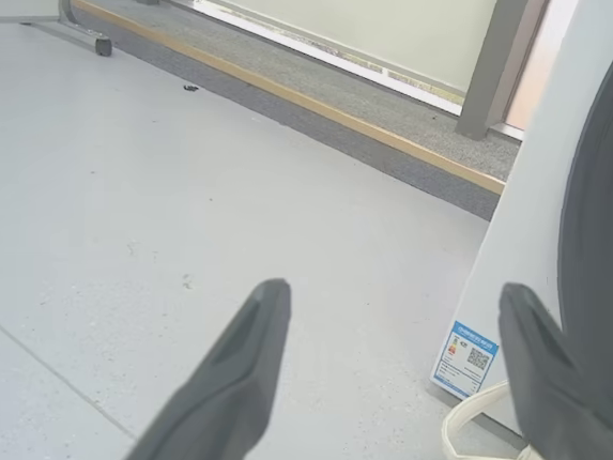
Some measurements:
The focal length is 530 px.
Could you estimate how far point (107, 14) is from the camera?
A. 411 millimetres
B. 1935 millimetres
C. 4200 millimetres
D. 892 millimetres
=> B.
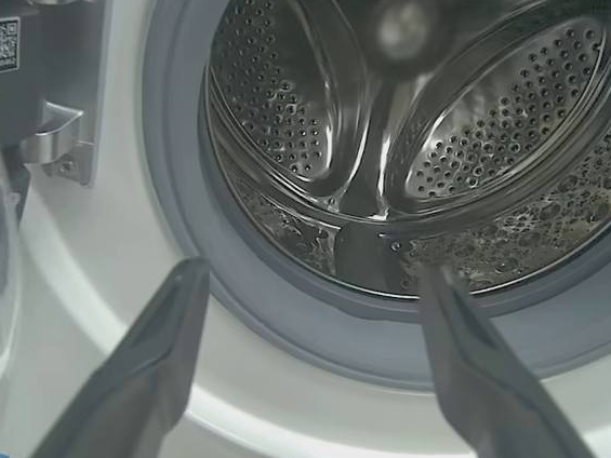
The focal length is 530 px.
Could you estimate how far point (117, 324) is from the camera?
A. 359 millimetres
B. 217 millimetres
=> A.
